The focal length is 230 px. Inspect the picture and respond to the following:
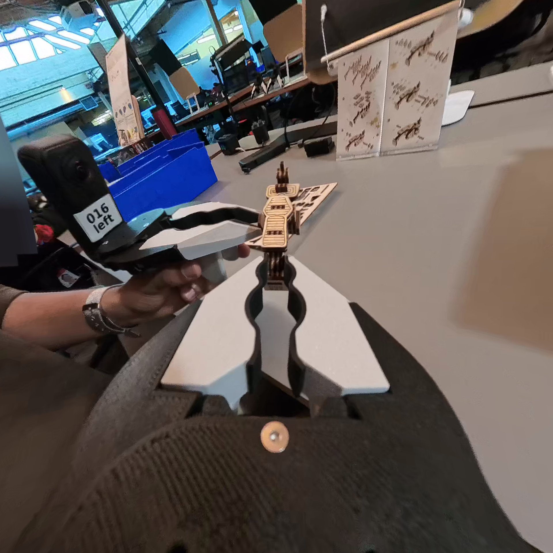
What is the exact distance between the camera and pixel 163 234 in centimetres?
19.5

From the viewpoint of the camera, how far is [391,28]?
35.9 cm

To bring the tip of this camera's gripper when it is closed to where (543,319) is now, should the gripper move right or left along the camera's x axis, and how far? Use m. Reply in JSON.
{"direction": "right", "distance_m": 0.187}

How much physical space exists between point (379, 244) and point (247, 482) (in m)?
0.271

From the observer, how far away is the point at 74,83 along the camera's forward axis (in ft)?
15.130

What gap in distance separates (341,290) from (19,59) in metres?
7.073

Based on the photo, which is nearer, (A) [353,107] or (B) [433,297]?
(B) [433,297]

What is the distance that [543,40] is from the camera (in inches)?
90.60

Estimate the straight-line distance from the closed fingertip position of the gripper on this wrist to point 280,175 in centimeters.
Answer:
6.1

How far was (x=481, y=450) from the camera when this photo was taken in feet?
0.427

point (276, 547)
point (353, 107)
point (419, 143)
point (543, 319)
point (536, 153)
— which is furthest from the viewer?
point (353, 107)

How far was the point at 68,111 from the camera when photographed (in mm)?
4672

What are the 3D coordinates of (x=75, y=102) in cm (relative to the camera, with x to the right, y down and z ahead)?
(-407.9, -351.8, 470.4)

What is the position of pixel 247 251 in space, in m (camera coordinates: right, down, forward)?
(-0.028, -0.024, 0.226)

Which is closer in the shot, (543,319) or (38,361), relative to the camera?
(543,319)

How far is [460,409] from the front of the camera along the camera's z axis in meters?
0.145

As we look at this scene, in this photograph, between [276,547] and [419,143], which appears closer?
[276,547]

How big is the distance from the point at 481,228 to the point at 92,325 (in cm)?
43.1

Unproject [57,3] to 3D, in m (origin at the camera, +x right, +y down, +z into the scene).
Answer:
(-3.735, -4.659, 3.961)

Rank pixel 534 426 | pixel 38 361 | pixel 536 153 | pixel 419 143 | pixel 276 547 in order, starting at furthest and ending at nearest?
pixel 419 143, pixel 536 153, pixel 38 361, pixel 534 426, pixel 276 547

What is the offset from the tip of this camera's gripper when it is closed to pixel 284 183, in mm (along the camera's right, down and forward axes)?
(6, -54, 19)

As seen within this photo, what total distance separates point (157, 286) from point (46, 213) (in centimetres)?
92.3

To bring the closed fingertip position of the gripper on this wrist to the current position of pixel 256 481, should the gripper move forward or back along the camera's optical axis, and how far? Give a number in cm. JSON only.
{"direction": "back", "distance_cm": 10.9}

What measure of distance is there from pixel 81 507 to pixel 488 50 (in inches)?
105.62

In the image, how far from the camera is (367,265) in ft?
0.833

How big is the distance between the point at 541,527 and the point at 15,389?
13.56 inches

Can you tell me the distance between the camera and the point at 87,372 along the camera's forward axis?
0.850 ft
